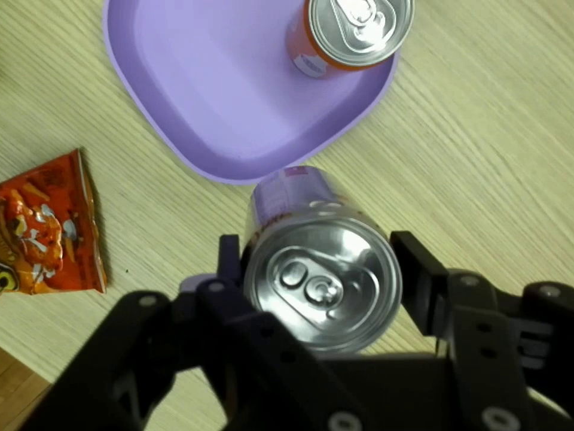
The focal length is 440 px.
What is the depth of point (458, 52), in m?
0.328
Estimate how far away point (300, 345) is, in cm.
9.3
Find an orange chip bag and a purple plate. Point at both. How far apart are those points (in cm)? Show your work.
Orange chip bag: at (46, 234), depth ≈ 33.1 cm
Purple plate: at (220, 83), depth ≈ 33.8 cm
Difference across the image ≈ 17.5 cm
Depth difference = 33.8 - 33.1 = 0.7 cm
Distance = √(difference across the image² + depth difference²) = √(17.5² + 0.7²) = 17.5 cm
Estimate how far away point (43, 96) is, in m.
0.347
